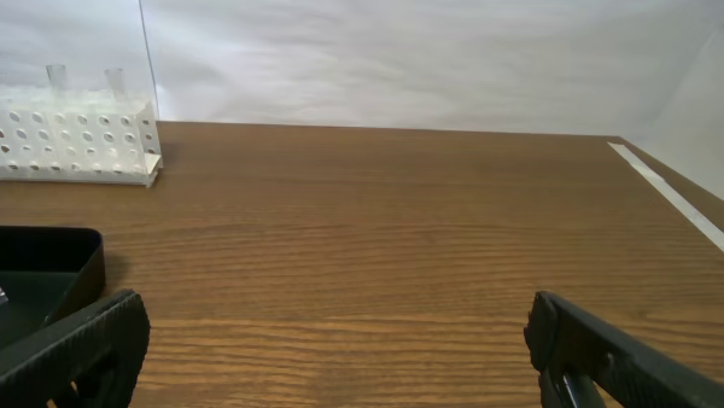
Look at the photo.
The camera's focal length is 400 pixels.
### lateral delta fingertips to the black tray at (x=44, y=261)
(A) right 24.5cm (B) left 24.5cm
(B)

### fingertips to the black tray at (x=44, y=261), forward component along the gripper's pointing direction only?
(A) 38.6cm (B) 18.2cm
(B)

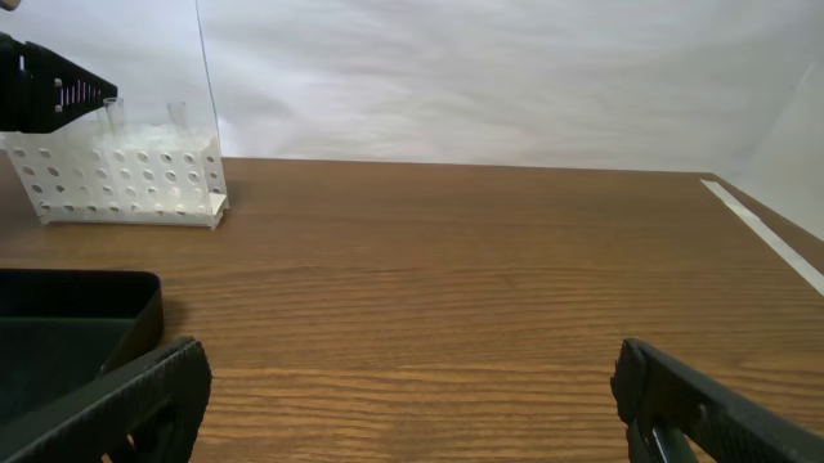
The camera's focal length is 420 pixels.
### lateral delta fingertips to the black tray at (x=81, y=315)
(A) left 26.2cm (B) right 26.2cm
(A)

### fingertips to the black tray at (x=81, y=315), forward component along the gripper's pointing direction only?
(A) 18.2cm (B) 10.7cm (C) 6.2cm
(A)

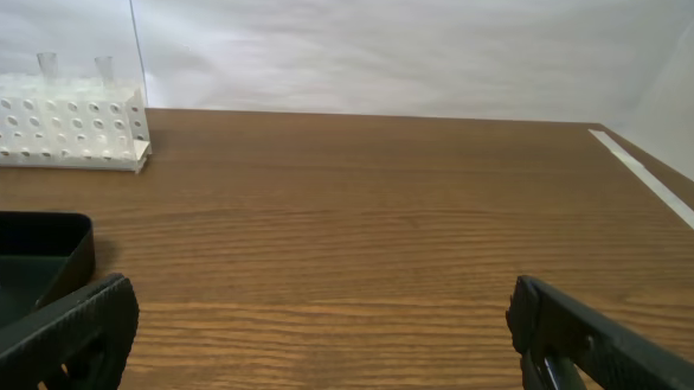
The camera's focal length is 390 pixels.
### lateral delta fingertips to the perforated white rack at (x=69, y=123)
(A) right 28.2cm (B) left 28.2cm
(B)

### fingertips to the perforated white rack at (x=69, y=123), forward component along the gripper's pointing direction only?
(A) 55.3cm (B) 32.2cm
(B)

